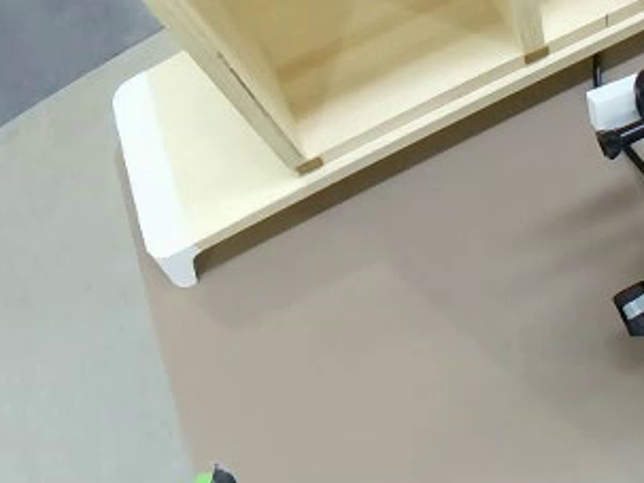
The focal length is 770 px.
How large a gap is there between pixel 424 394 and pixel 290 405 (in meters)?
0.106

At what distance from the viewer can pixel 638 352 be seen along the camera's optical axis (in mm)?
513

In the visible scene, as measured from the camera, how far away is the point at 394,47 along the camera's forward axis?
0.590 m

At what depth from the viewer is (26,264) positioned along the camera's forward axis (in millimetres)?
1812

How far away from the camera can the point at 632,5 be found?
1.756ft

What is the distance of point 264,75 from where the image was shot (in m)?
0.567

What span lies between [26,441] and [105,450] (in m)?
0.225

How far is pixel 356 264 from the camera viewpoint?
0.612 metres

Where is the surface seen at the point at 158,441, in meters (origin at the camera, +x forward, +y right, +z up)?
(1.522, -0.339, -0.407)

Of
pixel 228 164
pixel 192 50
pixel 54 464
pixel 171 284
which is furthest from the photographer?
pixel 54 464

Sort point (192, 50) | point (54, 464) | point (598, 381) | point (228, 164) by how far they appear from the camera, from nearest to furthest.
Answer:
point (192, 50) < point (598, 381) < point (228, 164) < point (54, 464)

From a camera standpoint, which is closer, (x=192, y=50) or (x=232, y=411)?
(x=192, y=50)

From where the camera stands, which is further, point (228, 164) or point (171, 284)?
point (171, 284)

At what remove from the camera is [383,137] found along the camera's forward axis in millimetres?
578

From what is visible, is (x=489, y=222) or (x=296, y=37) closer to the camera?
(x=489, y=222)

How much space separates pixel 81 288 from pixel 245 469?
48.97 inches

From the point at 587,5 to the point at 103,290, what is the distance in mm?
1378

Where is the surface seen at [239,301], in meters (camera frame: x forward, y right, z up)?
(0.637, -0.069, -0.049)

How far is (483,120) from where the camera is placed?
0.618 meters

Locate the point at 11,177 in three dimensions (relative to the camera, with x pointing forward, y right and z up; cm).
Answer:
(194.1, -82.9, 17.0)

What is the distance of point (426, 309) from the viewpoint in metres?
0.579

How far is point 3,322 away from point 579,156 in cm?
156.8

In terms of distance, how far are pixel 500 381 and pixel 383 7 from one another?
31.1 cm
